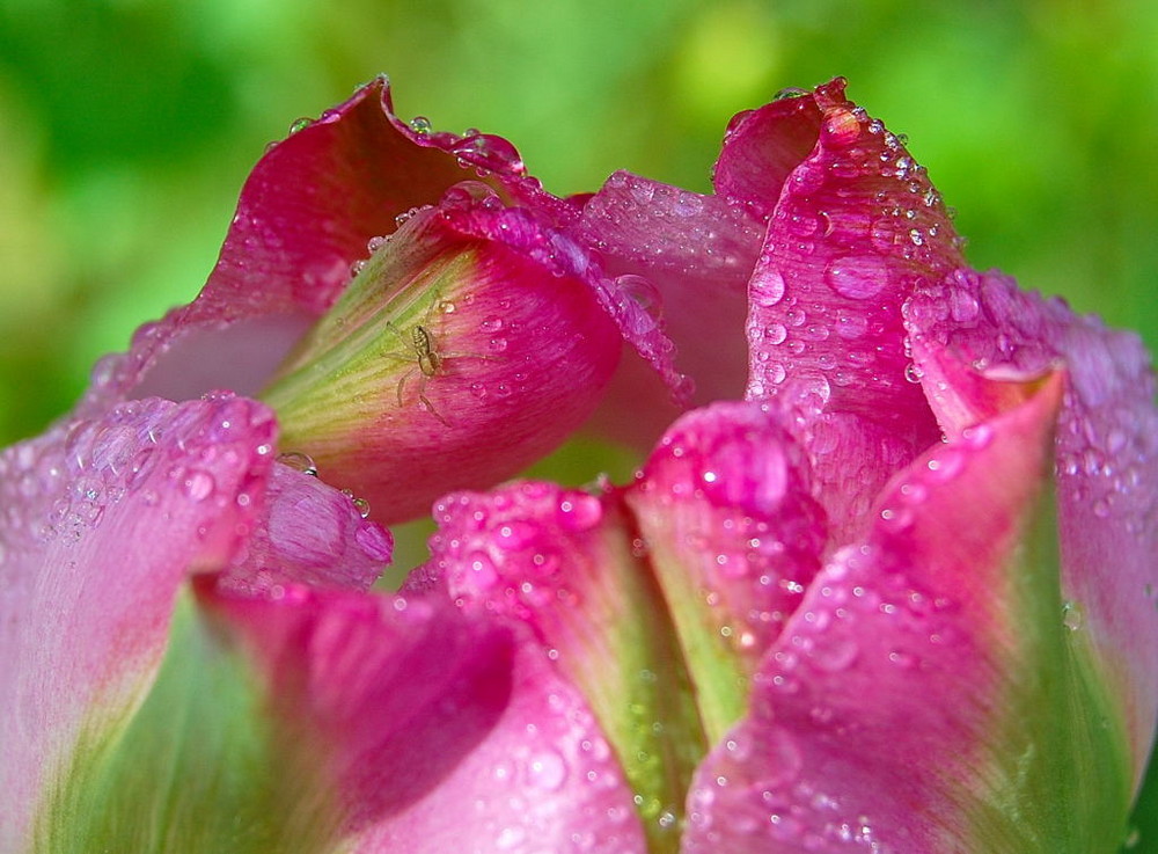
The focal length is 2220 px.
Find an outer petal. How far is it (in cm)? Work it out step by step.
Location: (324, 245)
Edges: (93, 374), (523, 170)
Apparent span = √((523 − 93)² + (374 − 170)²) = 476 px
Actual span ≈ 3.1 cm
Distance from the camera = focal length × actual span / apparent span = 2220 × 3.1 / 476 = 14.5 cm
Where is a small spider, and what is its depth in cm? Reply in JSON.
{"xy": [424, 358], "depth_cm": 13.3}
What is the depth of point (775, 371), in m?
0.129
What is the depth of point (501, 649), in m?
0.115
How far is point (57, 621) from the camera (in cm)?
12.7
